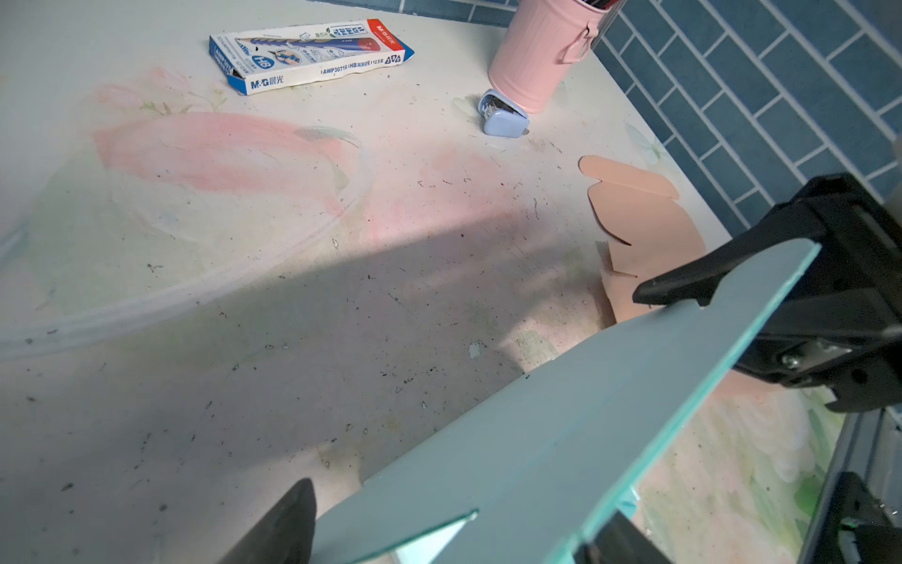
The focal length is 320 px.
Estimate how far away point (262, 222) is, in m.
0.237
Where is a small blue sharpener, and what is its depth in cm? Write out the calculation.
Location: (505, 118)
Edge pixels: (478, 103), (523, 134)
Size in the image = sqrt((523 - 478)^2 + (134 - 103)^2) = 55 px
True size ≈ 6.5 cm
Depth = focal length * true size / size in the image = 320 * 6.5 / 55 = 37.8 cm
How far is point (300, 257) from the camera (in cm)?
23.7
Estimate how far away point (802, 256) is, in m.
0.126
